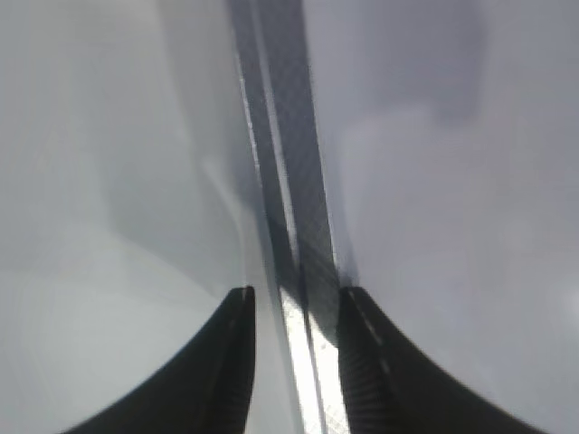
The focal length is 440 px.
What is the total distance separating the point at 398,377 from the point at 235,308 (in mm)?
40

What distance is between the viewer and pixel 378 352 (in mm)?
85

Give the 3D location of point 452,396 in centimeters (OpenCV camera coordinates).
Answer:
(2.6, 3.1, 7.1)

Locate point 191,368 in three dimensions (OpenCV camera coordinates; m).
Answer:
(-0.017, 0.029, 0.079)

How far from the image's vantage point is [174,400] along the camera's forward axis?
0.07 meters

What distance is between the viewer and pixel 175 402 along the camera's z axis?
0.07 meters

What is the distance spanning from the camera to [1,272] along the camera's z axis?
13.4cm

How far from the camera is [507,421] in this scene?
64mm

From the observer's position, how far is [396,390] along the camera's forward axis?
0.07m

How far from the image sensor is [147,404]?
2.65 inches

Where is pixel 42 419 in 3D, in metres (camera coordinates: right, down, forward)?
(-0.083, 0.073, 0.150)

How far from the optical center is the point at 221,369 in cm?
7.9

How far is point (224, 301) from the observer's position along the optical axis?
0.10m
